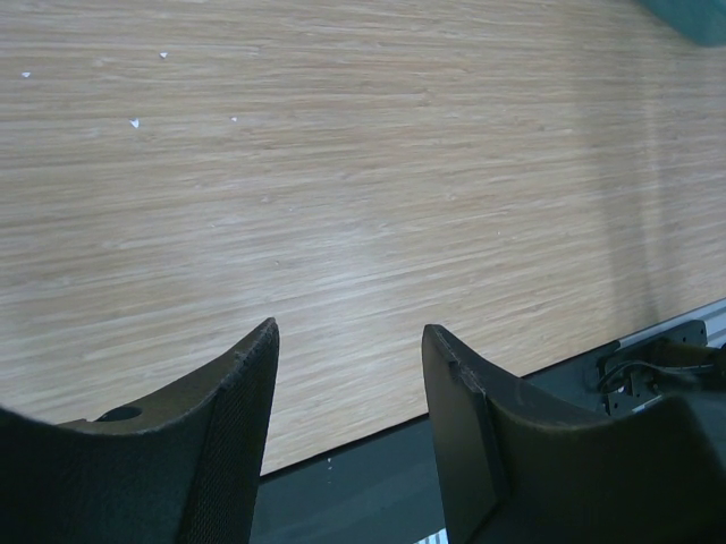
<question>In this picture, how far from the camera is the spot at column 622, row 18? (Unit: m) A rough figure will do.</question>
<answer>0.51 metres</answer>
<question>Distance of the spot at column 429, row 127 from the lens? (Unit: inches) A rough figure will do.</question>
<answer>16 inches</answer>
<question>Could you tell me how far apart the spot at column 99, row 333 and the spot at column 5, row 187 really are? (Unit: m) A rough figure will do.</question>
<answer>0.10 metres</answer>
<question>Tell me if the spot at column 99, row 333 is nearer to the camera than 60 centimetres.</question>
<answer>Yes</answer>
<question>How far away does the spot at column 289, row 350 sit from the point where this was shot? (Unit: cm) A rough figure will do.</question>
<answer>34 centimetres</answer>
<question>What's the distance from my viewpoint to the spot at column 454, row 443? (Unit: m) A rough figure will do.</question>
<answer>0.10 metres</answer>
